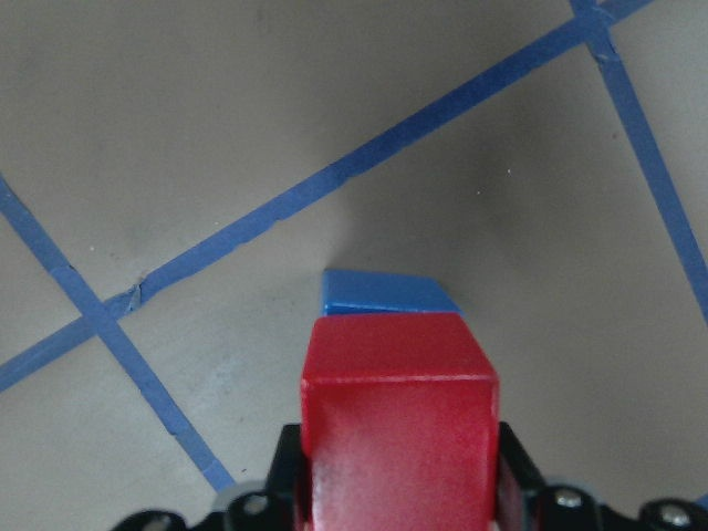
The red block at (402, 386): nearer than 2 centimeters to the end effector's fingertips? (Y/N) N
